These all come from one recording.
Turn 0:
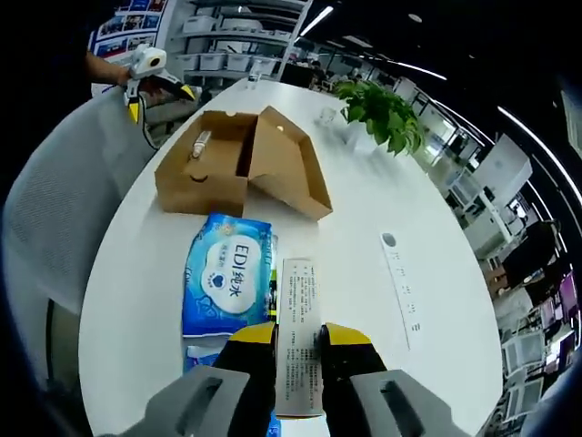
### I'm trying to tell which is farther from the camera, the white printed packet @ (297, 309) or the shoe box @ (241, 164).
The shoe box.

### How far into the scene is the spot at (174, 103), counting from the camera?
Approx. 122.5 cm.

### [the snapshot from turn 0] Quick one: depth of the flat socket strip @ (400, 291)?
Approx. 34.6 cm.

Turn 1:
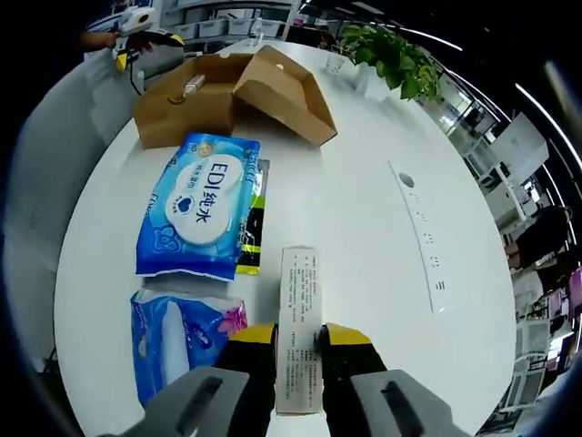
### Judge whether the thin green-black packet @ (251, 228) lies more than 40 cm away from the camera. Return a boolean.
False

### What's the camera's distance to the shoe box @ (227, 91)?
Approx. 17.5 cm.

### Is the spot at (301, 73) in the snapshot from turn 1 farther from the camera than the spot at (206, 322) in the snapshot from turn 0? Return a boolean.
True

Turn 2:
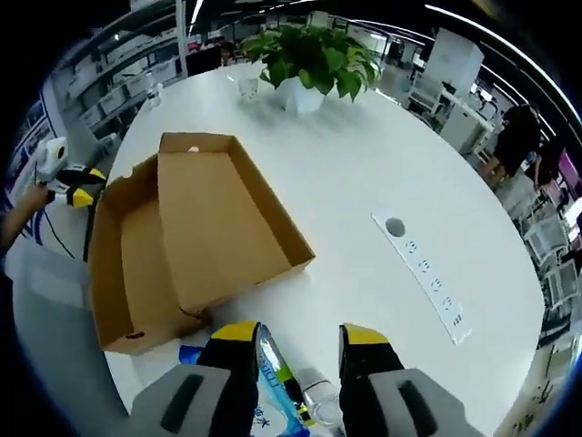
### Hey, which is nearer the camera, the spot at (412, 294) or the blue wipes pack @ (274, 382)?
The blue wipes pack @ (274, 382).

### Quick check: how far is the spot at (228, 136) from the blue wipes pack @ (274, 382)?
Approx. 41.5 cm.

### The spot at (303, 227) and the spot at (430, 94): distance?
Approx. 307.6 cm.

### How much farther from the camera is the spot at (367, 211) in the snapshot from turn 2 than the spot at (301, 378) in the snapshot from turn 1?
24.7 cm.

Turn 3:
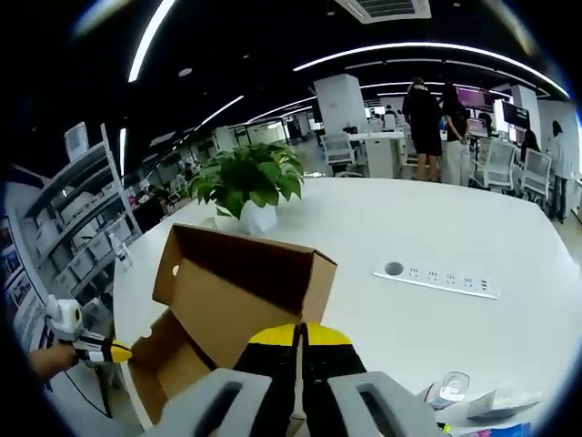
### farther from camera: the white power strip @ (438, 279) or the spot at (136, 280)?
The spot at (136, 280).

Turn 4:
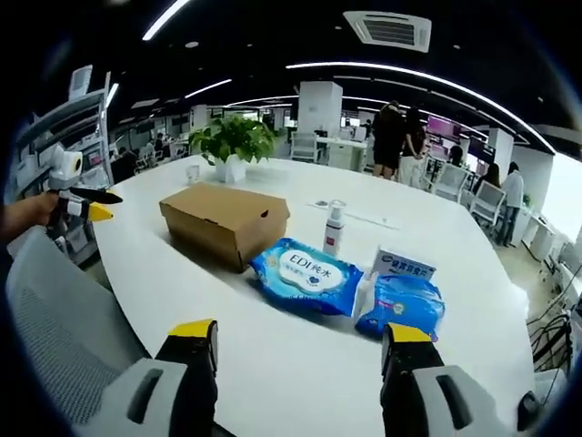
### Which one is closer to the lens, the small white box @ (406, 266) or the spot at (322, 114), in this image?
The small white box @ (406, 266).

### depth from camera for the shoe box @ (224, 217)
Approx. 32.5 cm.

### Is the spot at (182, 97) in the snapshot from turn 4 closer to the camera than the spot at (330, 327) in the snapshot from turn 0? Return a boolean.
False

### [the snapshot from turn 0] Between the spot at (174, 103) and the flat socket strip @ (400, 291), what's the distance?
Approx. 216.0 cm.

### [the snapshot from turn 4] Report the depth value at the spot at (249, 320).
Approx. 25.7 cm.

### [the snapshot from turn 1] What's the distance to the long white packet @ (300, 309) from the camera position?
Approx. 11.5 cm.

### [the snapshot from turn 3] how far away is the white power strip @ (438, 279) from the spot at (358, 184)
Approx. 63.3 cm.

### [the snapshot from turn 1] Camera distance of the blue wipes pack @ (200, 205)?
Approx. 16.8 cm.

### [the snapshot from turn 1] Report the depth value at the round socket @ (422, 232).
Approx. 28.3 cm.

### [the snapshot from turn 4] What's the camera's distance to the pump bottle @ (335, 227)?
Approx. 33.3 cm.

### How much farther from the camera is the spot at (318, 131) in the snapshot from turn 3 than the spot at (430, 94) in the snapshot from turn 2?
346.2 cm.

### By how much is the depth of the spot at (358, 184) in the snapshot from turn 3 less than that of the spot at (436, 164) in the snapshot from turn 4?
174.5 cm.

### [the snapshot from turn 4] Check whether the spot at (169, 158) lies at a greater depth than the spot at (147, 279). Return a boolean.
True

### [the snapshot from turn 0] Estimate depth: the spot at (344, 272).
Approx. 33.3 cm.

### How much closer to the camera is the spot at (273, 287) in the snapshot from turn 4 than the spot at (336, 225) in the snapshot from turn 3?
29.7 cm.

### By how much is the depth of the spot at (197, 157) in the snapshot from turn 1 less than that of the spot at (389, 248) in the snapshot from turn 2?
10.4 cm.

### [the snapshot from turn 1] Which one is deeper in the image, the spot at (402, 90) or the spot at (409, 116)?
The spot at (409, 116).

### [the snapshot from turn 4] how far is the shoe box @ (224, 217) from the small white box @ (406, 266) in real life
Approx. 33.7 cm.

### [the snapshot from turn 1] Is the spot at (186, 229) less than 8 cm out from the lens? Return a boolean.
False

